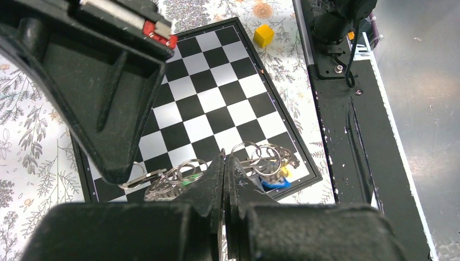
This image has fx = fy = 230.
- The small yellow block at (264, 33): how wide?
- around 0.035 m
- Where along the depth axis is the chessboard, counting from the camera?
- around 0.362 m
- What's the distance from my viewpoint to the small yellow block at (264, 33)?
- around 0.409 m
